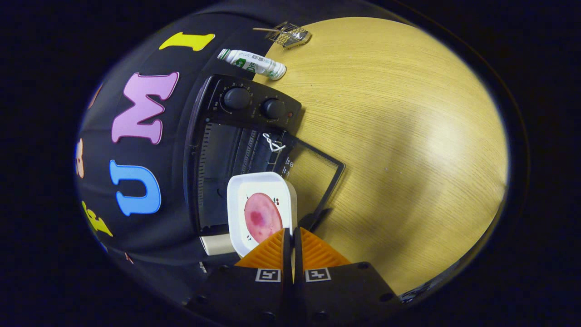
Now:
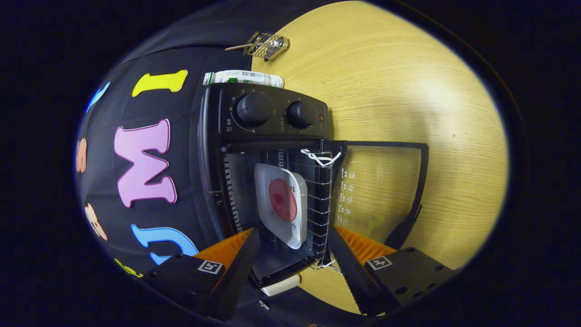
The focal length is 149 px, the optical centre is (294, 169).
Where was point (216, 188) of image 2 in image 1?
[194, 142]
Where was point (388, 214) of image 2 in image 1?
[308, 202]
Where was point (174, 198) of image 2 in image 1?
[158, 140]
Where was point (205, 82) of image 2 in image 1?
[220, 56]
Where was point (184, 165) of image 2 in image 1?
[177, 115]
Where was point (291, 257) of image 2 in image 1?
hidden
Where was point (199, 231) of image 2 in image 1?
[168, 174]
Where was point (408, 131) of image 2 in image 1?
[348, 148]
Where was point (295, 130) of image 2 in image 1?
[262, 118]
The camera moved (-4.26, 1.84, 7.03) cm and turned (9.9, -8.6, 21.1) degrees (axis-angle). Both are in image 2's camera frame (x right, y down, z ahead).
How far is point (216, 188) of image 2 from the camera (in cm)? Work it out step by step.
Same point in image 1: (194, 142)
Lens distortion: too large to triangulate
Depth ≈ 12.2 cm
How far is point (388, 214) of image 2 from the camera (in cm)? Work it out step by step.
Same point in image 1: (308, 202)
Lens distortion: too large to triangulate
Depth ≈ 18.2 cm
